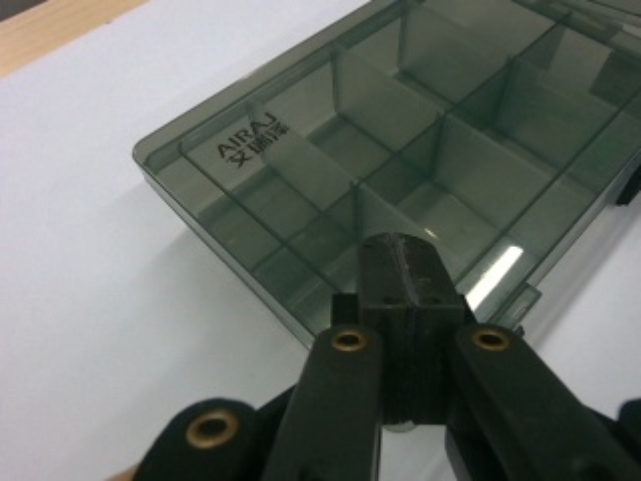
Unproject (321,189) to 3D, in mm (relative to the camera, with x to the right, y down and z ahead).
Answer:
(1, -21, 181)

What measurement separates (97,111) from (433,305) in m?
0.233

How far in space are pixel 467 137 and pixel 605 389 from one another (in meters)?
0.107

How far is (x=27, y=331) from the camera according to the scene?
181 millimetres

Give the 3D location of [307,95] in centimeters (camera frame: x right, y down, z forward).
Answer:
(-0.6, -7.0, 21.0)

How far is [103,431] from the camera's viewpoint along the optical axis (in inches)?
6.22

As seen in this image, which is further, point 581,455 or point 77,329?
point 77,329

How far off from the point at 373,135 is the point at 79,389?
165 mm

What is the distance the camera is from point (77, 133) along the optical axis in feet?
0.778

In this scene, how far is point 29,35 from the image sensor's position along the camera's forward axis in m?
0.324

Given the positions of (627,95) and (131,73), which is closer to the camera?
(627,95)

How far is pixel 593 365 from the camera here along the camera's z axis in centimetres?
15.3

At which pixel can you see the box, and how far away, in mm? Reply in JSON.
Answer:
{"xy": [413, 131], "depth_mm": 191}

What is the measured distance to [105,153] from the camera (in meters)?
0.228

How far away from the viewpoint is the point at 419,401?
8.1cm

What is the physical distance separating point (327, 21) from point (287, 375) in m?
0.220

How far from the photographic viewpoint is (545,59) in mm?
202

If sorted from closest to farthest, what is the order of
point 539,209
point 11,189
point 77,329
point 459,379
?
point 459,379
point 539,209
point 77,329
point 11,189
